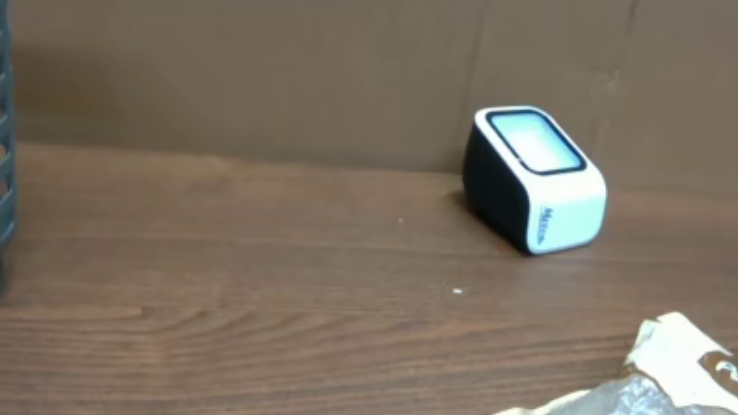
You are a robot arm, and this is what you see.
<question>Measure the white barcode scanner at 535,179 to the point at 573,248, straight line. In cm, please.</question>
<answer>8.2 cm</answer>
<question>Estimate how far from the lens the white barcode scanner at 535,179 is. In cm, please.</question>
<answer>49.3 cm</answer>
<question>Report the depth value at the point at 397,174. In cm, please.</question>
<answer>63.2 cm</answer>
<question>Compared to the point at 519,302, how much farther from the lens is the point at 45,138? In cm, please.</question>
<answer>17.1 cm</answer>
<question>What's the distance to the point at 71,339 from the camera position? In cm, please.</question>
<answer>35.5 cm</answer>
<question>What's the z-distance of the point at 265,371 from the camera? In cm, please.</question>
<answer>34.9 cm</answer>
<question>What's the range from the camera to the point at 573,248? In cm, please.</question>
<answer>53.0 cm</answer>
